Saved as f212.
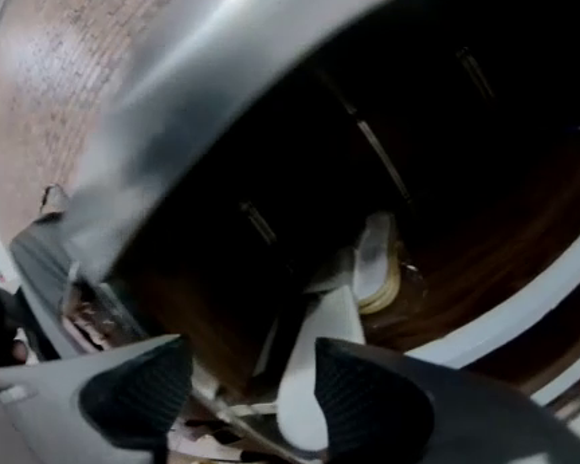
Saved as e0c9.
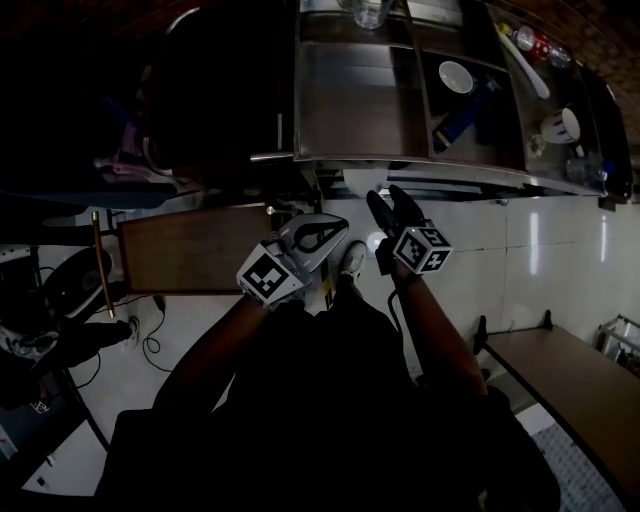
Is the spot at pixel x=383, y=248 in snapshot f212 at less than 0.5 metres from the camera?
yes
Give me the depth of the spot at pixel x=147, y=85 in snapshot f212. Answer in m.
around 0.078 metres
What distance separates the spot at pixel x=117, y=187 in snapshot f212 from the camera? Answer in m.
around 0.102 metres
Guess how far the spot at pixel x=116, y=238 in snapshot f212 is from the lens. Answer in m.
around 0.117 metres
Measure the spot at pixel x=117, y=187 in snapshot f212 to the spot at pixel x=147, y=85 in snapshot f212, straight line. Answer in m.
around 0.067 metres
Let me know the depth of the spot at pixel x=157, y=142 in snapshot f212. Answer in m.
around 0.089 metres
